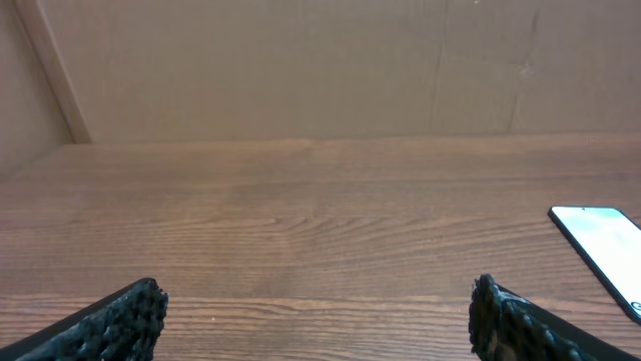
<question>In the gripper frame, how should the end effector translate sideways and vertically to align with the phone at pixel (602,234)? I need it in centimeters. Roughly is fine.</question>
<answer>Move the gripper 30 cm to the right and 13 cm down.</answer>
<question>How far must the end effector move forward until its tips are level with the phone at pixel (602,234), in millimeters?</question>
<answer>Around 214 mm forward.</answer>
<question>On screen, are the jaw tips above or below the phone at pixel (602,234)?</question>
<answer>In the image, the jaw tips are below the phone at pixel (602,234).</answer>
